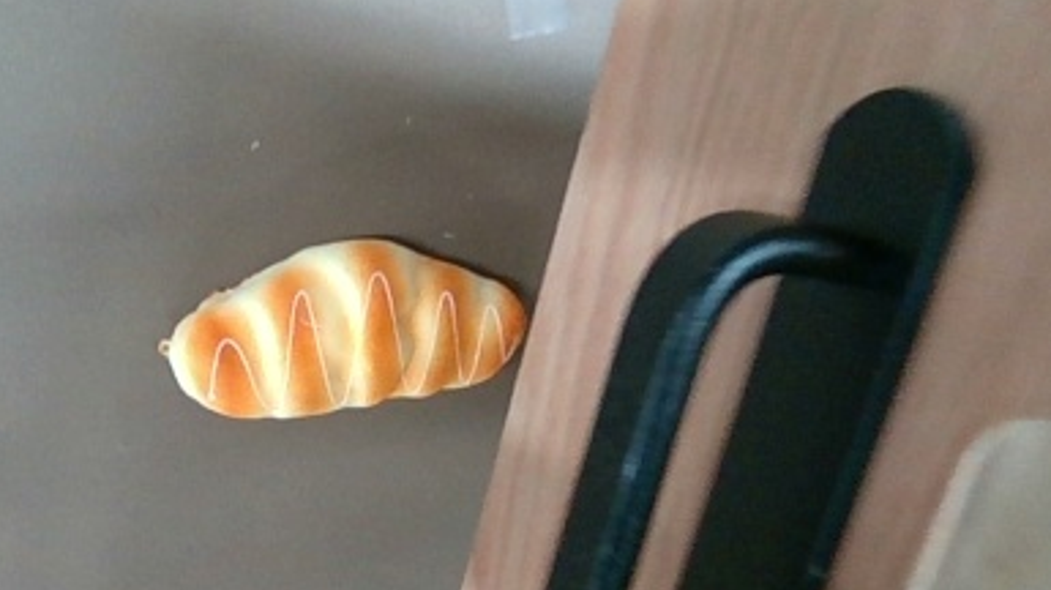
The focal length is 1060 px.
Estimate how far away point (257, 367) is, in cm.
37.0
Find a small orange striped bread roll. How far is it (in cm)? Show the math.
Pixel: (356, 323)
Opposite edges: (168, 354), (513, 297)
Apparent size = sqrt((513 - 168)^2 + (354 - 297)^2) = 350 px
Physical size ≈ 13.1 cm
Depth = focal length * physical size / apparent size = 1060 * 13.1 / 350 = 39.7 cm
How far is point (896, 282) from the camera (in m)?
0.142
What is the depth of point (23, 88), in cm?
34.5
